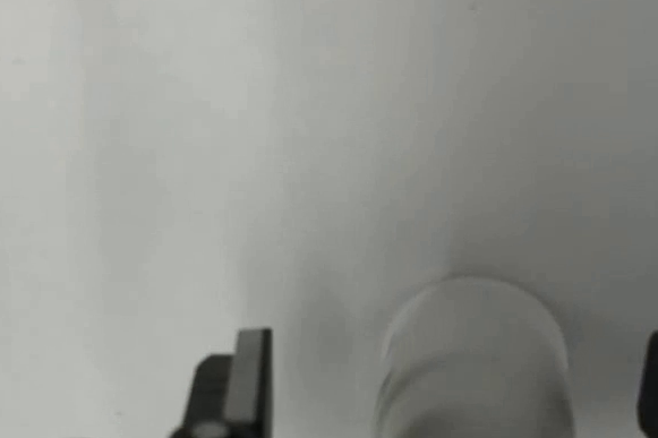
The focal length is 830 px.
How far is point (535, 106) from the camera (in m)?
0.195
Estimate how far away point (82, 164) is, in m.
0.222
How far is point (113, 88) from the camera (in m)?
0.215
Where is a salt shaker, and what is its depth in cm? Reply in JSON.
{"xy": [477, 421], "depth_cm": 13.3}
